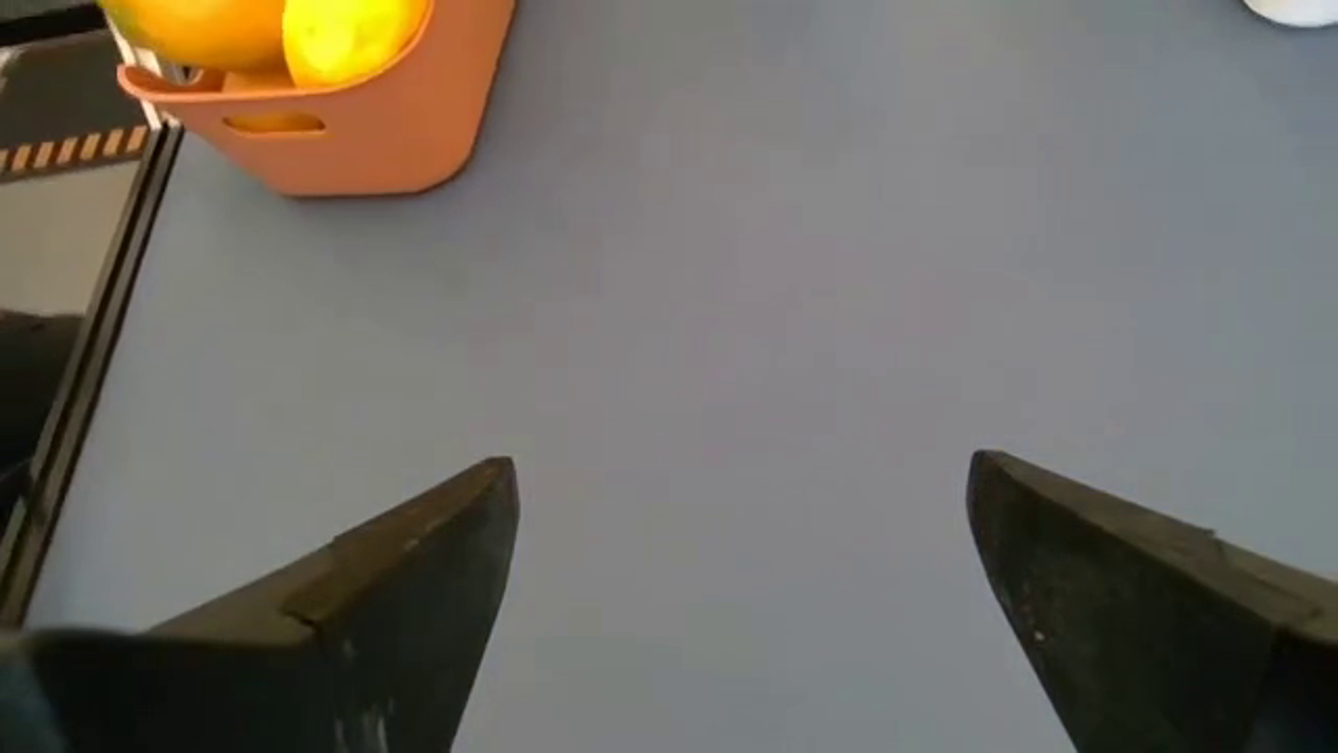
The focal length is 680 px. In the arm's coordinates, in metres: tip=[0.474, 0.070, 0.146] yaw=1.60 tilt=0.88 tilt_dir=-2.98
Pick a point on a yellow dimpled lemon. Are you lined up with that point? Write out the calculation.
Yellow dimpled lemon: pixel (345, 34)
Going straight down, the gripper lands at: (765, 630)
Offset right in the picture ~ -0.153 m
Offset up in the picture ~ 0.222 m
Picture right, in the arm's axes = (cos(yaw), sin(yaw)) = (cos(1.60), sin(1.60)) = (-0.029, 1.000)
Picture up, in the arm's axes = (-sin(yaw), cos(yaw)) = (-1.000, -0.029)
Move = offset right * picture right + offset up * picture up = -0.153 * (-0.029, 1.000) + 0.222 * (-1.000, -0.029) = (-0.218, -0.159) m
Goal = tip + move = (0.474, 0.070) + (-0.218, -0.159) = (0.256, -0.089) m
Length of the move = sqrt((-0.218)**2 + (-0.159)**2) = 0.270 m
Lined up (within 0.02 m)? 0.270 >= 0.02, so no
